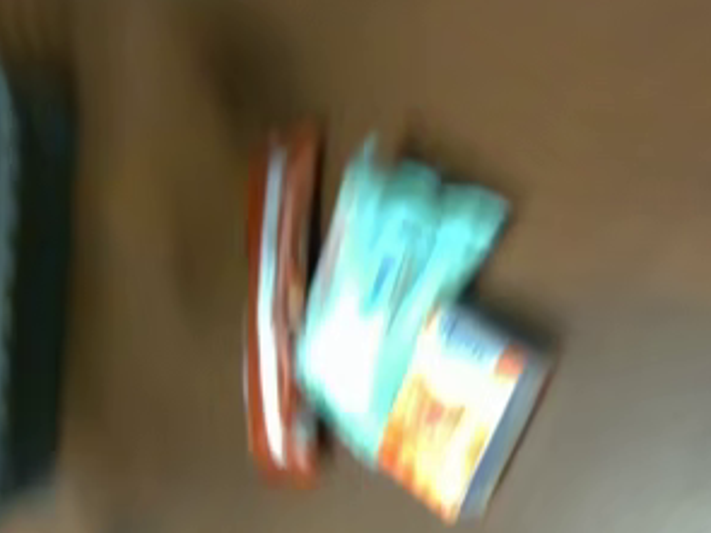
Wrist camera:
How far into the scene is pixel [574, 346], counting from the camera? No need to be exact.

That's 32 centimetres.

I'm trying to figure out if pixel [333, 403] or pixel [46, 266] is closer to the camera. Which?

Pixel [333, 403], I think.

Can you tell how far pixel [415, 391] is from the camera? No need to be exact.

That's 34 centimetres.

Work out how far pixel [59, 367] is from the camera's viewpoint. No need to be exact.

Maybe 60 centimetres.

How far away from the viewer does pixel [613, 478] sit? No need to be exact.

That's 30 centimetres.

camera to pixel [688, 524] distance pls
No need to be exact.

That's 28 centimetres.

